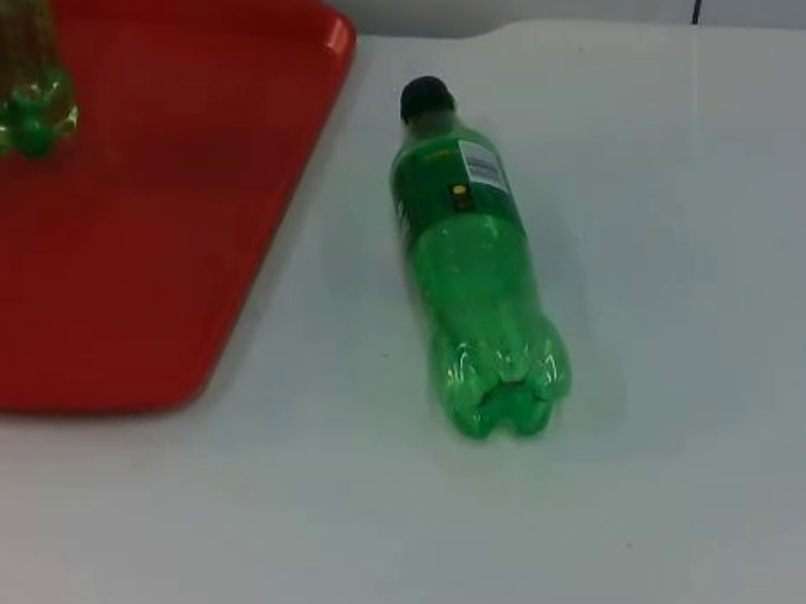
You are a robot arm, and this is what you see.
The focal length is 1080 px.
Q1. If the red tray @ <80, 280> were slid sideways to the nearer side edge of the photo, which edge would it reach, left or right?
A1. left

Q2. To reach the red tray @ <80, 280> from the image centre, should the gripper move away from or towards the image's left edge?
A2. towards

